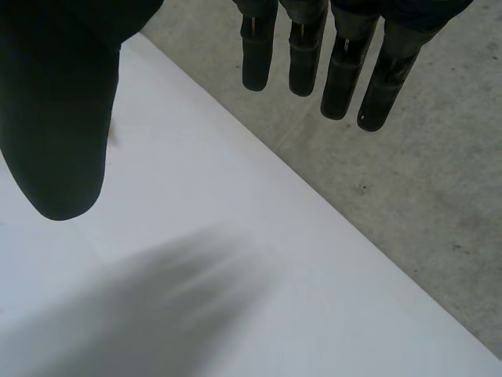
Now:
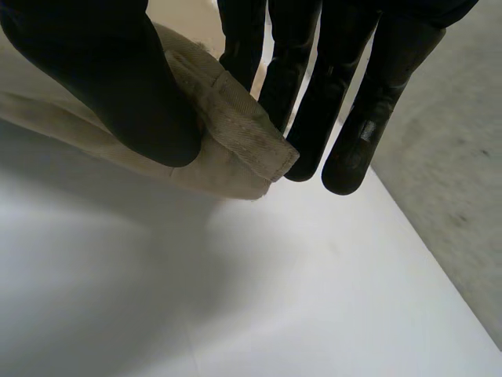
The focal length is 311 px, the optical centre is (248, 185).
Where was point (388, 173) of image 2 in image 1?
[299, 163]
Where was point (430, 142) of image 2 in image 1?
[325, 130]
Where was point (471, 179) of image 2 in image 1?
[362, 154]
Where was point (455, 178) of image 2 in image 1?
[351, 156]
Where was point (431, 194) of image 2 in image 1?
[336, 173]
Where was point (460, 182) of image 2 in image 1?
[355, 158]
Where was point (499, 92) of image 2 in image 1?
[364, 81]
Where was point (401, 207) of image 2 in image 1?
[316, 190]
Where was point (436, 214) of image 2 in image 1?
[344, 188]
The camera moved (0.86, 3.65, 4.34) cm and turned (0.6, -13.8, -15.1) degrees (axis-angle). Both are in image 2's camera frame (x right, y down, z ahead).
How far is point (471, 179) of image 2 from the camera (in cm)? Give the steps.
Same point in image 1: (362, 154)
Lens distortion: small
Corrected for the turn = (362, 154) rotated by (-0.6, 13.8, 15.1) degrees = (461, 199)
Disparity in y = 199 − 179 = 20 px
Pixels from centre = 199 − 185 = 14 px
Depth = (focal length × move down − pixels from centre × move ahead) / disparity = (311 × 3.65 − 14 × 4.34) / 20 = (1135.15 − 60.76) / 20 = 1074.39 / 20 = 53.7 cm
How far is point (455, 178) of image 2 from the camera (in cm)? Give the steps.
Same point in image 1: (351, 156)
Lens distortion: small
Corrected for the turn = (351, 156) rotated by (-0.6, 13.8, 15.1) degrees = (447, 198)
Disparity in y = 198 − 178 = 20 px
Pixels from centre = 198 − 185 = 13 px
Depth = (focal length × move down − pixels from centre × move ahead) / disparity = (311 × 3.65 − 13 × 4.34) / 20 = (1135.15 − 56.42) / 20 = 1078.73 / 20 = 53.9 cm
